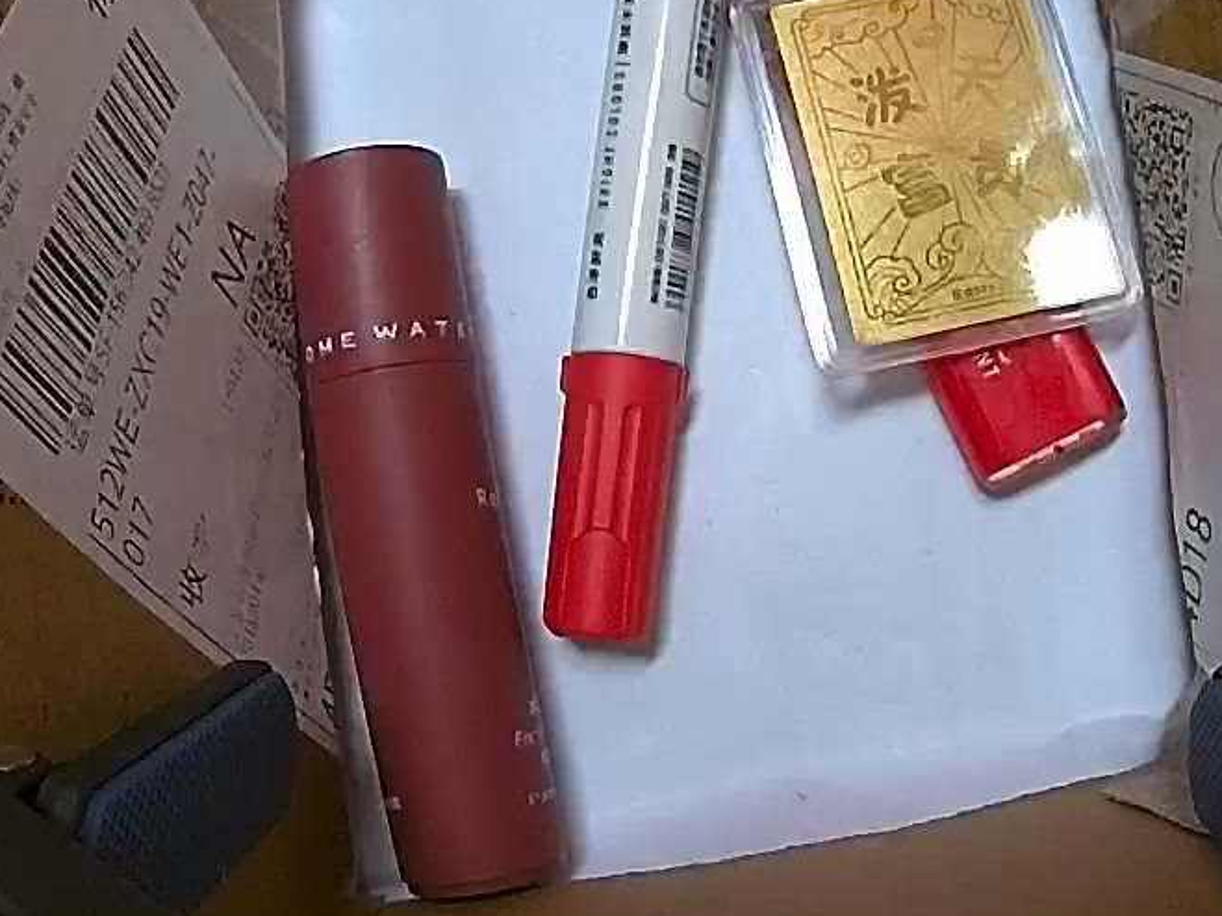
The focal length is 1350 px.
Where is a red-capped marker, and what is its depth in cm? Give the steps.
Position in the image: (655, 139)
Edge pixels: (595, 160), (708, 173)
Size in the image = sqrt((708 - 595)**2 + (173 - 160)**2) = 114 px
True size ~ 1.6 cm
Depth = focal length * true size / size in the image = 1350 * 1.6 / 114 = 18.9 cm
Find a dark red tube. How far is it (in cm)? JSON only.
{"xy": [423, 547], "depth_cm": 18.1}
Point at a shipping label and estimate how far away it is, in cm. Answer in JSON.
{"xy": [99, 251], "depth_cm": 14.6}
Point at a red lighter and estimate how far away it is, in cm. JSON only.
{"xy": [1026, 399], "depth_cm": 19.1}
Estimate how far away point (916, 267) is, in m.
0.189
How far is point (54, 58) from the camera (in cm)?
14.0
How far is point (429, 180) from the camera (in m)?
0.190
